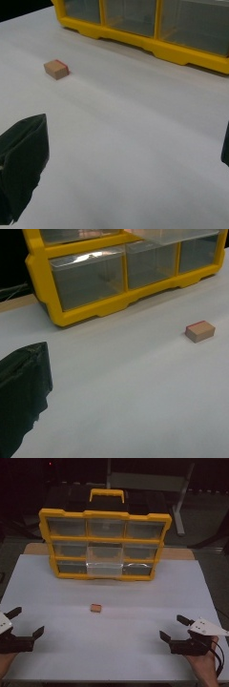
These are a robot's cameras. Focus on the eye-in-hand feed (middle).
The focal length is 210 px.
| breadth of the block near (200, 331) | 1.0in |
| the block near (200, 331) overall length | 1.6in |
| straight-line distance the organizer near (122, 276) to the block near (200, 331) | 6.3in |
